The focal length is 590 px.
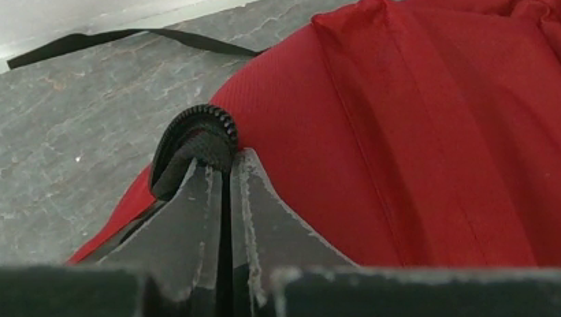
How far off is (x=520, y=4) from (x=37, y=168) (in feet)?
1.44

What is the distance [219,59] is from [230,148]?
0.42m

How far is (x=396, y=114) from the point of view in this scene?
1.409 ft

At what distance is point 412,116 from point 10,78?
418 millimetres

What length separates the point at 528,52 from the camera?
42.7 cm

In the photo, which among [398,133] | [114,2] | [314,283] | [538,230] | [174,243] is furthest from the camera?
[114,2]

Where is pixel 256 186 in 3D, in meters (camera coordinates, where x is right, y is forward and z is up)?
(-0.005, 0.115, -0.005)

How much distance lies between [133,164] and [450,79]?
0.912ft

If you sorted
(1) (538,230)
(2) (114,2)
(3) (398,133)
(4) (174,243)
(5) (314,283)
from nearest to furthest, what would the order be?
(5) (314,283) < (4) (174,243) < (1) (538,230) < (3) (398,133) < (2) (114,2)

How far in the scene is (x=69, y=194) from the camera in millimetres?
528

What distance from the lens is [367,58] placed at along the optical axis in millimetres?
456

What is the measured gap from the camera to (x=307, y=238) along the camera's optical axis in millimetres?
91

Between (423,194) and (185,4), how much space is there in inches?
12.53

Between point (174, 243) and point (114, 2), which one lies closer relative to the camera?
point (174, 243)

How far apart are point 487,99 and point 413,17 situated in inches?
3.42

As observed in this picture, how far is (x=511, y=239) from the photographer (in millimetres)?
380

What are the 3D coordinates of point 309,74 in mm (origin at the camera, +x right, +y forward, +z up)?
(22, 456, 66)

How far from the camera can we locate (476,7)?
462 mm

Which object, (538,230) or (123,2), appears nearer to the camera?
(538,230)

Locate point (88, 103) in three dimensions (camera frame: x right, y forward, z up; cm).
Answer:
(-18.8, 56.2, 5.4)

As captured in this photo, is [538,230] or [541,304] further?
[538,230]

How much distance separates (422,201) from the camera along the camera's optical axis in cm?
40.1

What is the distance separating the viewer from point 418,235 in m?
0.40
